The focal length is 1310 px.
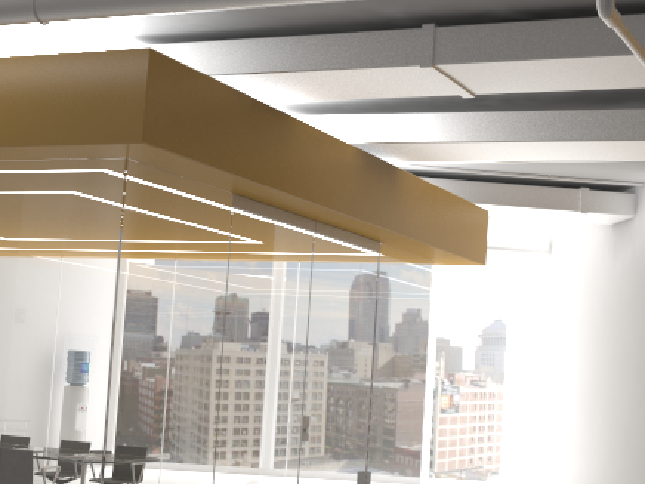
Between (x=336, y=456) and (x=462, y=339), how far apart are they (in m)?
10.3

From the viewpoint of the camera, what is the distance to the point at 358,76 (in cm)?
1052

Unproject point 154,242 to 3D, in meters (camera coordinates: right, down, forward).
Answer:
(-1.35, 0.00, 10.52)

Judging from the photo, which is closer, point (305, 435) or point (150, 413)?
point (150, 413)

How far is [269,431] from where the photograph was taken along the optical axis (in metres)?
12.4

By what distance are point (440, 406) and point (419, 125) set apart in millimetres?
11662

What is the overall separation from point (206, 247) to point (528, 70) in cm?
317

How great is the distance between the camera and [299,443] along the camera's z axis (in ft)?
42.6

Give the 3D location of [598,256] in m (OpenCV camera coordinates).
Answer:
(3.93, 0.21, 18.70)

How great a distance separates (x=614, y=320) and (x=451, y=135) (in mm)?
6130

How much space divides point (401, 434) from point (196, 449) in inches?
188

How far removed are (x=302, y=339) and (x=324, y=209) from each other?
145 centimetres

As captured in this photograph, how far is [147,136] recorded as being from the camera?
9503 millimetres

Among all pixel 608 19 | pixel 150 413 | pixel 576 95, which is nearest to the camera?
pixel 608 19

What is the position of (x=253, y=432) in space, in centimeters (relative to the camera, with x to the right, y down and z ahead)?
(-64, 177, 1210)

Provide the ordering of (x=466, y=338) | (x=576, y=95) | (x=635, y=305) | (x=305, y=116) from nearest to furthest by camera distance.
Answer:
(x=576, y=95) < (x=305, y=116) < (x=635, y=305) < (x=466, y=338)

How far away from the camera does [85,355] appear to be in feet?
33.0

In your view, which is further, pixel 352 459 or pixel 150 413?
pixel 352 459

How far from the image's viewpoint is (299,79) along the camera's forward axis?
1074cm

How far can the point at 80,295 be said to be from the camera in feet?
33.3

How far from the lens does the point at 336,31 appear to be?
1072 cm

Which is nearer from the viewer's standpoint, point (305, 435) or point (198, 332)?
point (198, 332)

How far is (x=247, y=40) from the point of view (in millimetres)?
10718
